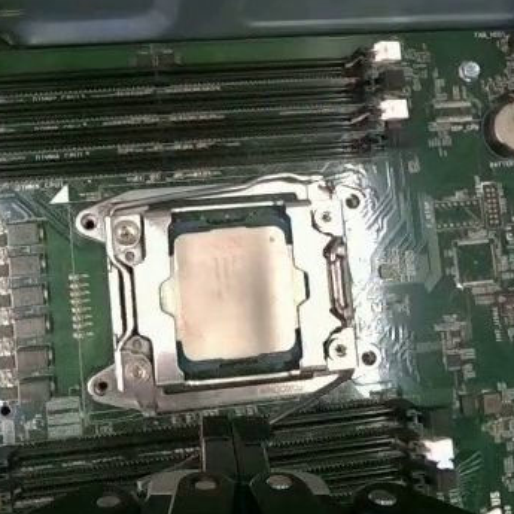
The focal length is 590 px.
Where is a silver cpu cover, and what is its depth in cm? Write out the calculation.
Position in the image: (233, 313)
Edge pixels: (111, 305), (348, 281)
Size in the image = √((348 − 111)² + (305 − 281)²) = 238 px
Actual size ≈ 8.1 cm
Depth = focal length × actual size / size in the image = 590 × 8.1 / 238 = 20.1 cm
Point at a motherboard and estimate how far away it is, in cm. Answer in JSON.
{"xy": [21, 261], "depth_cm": 19.3}
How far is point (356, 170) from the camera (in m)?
0.214
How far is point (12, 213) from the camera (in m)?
0.200
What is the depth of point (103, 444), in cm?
19.5
